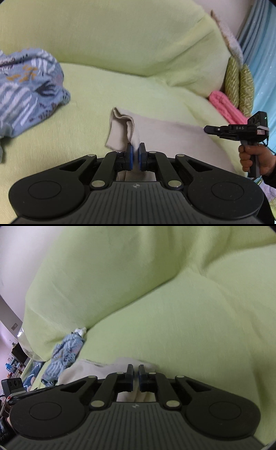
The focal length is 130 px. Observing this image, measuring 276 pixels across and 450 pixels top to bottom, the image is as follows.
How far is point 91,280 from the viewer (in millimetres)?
412

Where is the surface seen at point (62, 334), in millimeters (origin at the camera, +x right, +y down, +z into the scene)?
(-441, -37, 667)

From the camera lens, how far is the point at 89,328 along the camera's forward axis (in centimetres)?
59.8

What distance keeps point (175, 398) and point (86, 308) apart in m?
0.532

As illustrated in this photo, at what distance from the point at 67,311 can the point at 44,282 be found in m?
0.190

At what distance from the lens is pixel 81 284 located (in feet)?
1.403

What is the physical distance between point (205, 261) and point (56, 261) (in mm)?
529

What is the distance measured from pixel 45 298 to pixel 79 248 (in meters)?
0.327

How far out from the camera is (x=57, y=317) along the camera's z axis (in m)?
0.569

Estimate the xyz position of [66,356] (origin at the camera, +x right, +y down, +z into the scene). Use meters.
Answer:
(-0.273, 0.059, 0.440)

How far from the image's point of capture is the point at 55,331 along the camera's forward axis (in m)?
0.657

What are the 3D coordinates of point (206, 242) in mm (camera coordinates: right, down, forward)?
(194, -277, 244)

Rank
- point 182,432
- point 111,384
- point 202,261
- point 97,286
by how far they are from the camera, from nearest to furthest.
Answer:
point 182,432 → point 111,384 → point 202,261 → point 97,286

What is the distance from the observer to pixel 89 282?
420 mm

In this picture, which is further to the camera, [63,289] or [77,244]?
[63,289]

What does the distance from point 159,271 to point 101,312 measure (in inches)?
11.06

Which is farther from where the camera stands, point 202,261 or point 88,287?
point 88,287

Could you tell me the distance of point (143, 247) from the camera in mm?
318

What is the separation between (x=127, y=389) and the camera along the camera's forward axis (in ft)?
0.299

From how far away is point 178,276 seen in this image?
15.22 inches

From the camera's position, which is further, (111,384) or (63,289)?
(63,289)

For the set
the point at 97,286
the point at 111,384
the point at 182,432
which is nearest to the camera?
the point at 182,432

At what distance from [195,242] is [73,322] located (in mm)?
607
